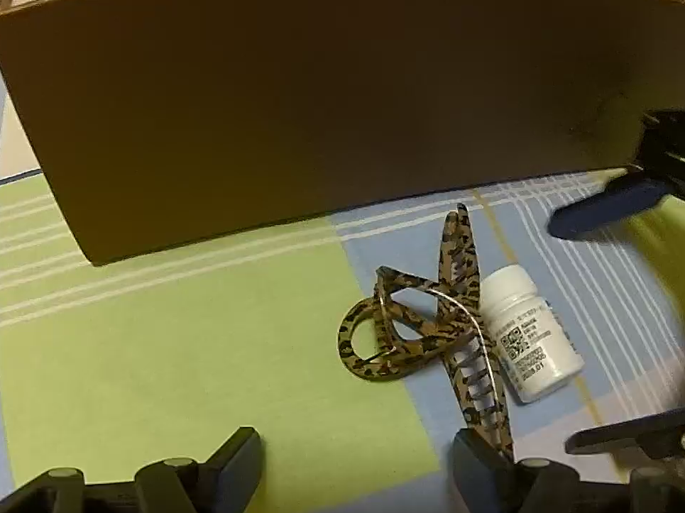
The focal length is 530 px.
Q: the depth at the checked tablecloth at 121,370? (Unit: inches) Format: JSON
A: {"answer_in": 6.9}
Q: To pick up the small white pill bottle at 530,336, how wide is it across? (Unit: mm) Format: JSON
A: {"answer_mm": 26}
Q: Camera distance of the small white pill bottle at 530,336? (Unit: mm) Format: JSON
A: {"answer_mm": 179}
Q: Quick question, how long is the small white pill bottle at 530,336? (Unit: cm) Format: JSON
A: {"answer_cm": 4.8}
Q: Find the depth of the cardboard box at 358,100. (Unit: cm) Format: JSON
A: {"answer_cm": 16.0}
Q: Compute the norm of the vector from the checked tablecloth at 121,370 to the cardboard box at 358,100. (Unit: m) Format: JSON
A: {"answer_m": 0.123}
